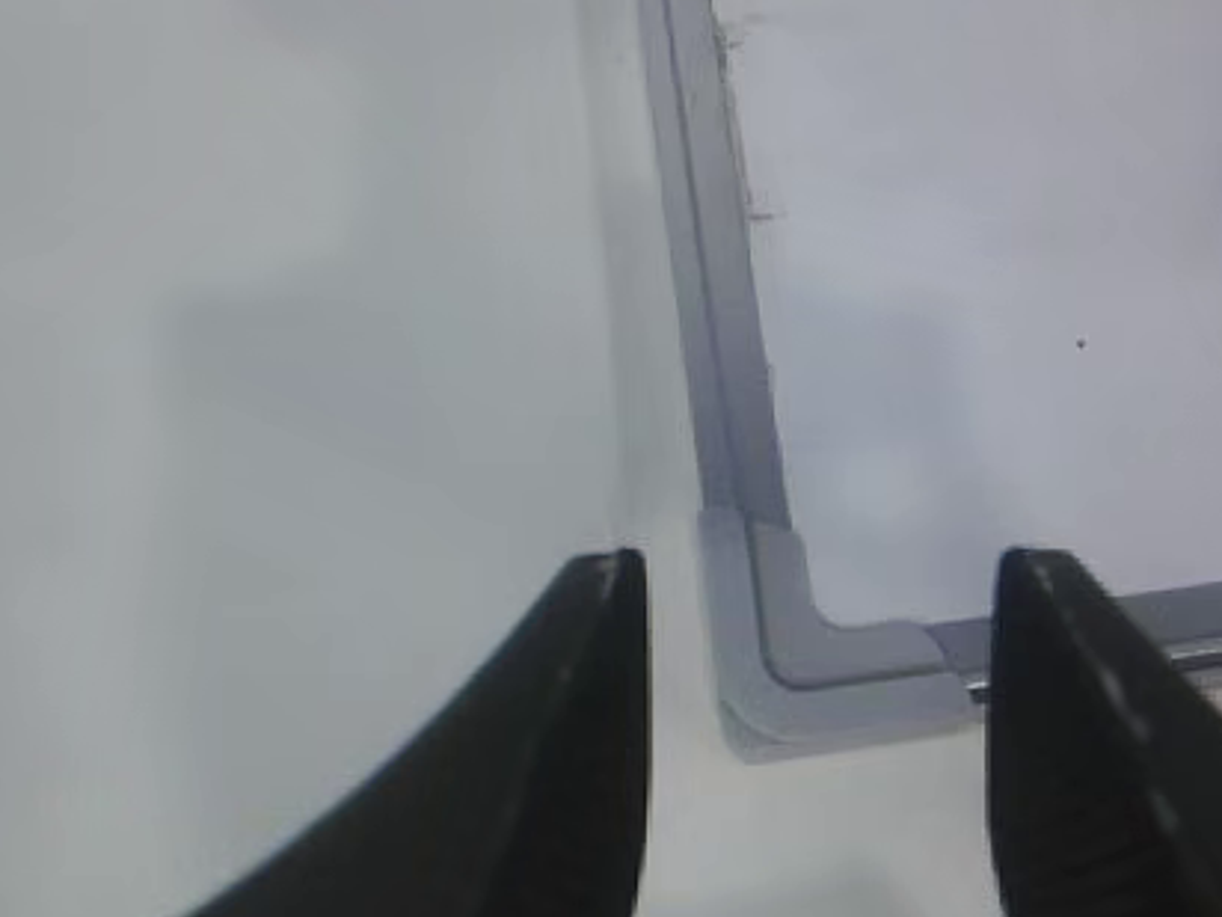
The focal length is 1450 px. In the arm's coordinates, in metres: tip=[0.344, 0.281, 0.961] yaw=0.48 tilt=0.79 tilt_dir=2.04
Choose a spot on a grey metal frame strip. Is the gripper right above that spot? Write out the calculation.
Grey metal frame strip: pixel (808, 684)
Where the gripper would land: (803, 838)
Gap right in the image ≈ 0.001 m
Gap up in the image ≈ 0.028 m
Image right, in the arm's axes = (cos(yaw), sin(yaw)) = (cos(0.48), sin(0.48)) = (0.887, 0.462)
Image up, in the arm's axes = (-sin(yaw), cos(yaw)) = (-0.462, 0.887)
Move = gap right × image right + gap up × image up = 0.001 × (0.887, 0.462) + 0.028 × (-0.462, 0.887) = (-0.012, 0.025) m
Goal = tip + move = (0.344, 0.281) + (-0.012, 0.025) = (0.332, 0.306) m
Distance to move = √((-0.012)² + 0.025²) = 0.028 m
Lined up (within 0.02 m)? 0.028 ≥ 0.02, so no
